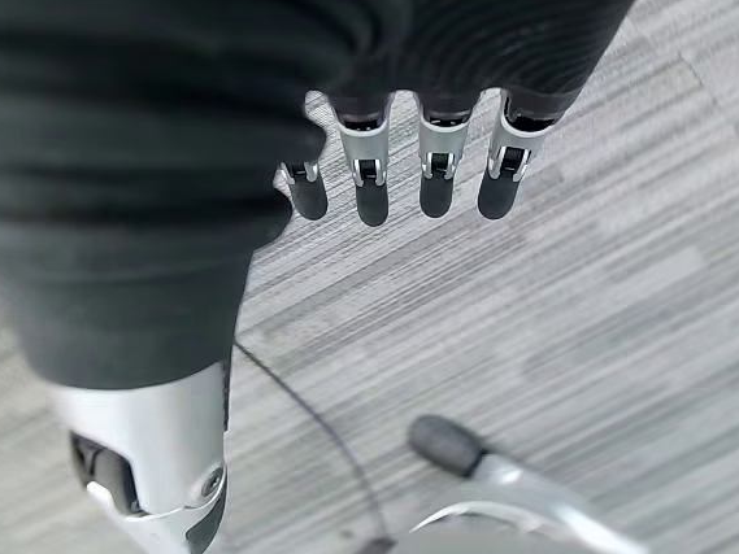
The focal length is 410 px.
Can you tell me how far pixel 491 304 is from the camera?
590 millimetres

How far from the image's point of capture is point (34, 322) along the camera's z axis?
0.213 ft

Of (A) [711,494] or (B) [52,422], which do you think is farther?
(B) [52,422]

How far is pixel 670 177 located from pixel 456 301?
13.24 inches

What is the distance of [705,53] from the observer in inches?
24.13

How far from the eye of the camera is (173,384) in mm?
76

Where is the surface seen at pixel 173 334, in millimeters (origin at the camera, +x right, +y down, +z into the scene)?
(-34, 10, 70)

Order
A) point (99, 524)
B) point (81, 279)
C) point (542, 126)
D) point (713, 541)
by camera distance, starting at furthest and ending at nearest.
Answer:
point (99, 524) → point (713, 541) → point (542, 126) → point (81, 279)

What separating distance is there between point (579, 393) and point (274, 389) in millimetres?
432

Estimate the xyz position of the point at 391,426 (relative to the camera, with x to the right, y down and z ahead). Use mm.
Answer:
(31, 215, 577)

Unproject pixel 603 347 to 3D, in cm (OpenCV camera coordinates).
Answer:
(31.6, 9.6, 56.1)

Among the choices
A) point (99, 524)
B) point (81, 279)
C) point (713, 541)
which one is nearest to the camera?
point (81, 279)

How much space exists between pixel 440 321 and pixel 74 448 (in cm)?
52.6

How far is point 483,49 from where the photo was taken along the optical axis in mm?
71

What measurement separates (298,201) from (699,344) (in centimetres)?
60.8

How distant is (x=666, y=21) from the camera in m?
0.630

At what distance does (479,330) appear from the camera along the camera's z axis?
0.586m

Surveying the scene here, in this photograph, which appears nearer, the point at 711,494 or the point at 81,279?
the point at 81,279

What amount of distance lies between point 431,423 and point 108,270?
566mm

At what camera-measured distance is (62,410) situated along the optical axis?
82 millimetres

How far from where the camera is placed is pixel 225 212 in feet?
0.197

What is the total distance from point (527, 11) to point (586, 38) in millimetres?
16

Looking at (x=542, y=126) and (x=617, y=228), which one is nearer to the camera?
(x=542, y=126)
